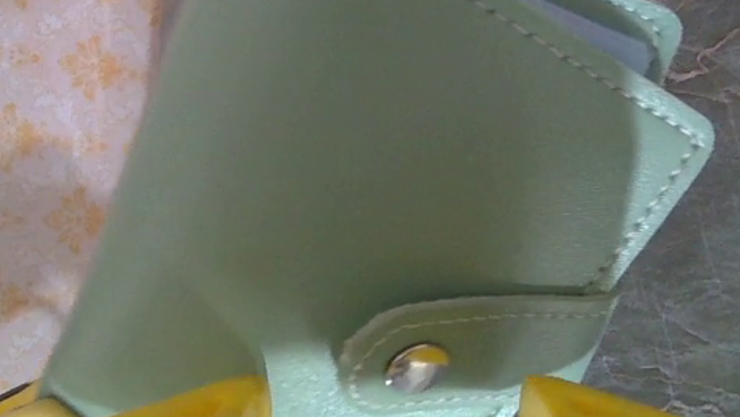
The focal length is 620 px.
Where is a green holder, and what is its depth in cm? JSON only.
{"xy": [388, 163], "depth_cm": 8.7}
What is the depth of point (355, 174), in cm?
8.8
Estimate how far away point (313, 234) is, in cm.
9.0
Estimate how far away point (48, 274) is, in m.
0.546
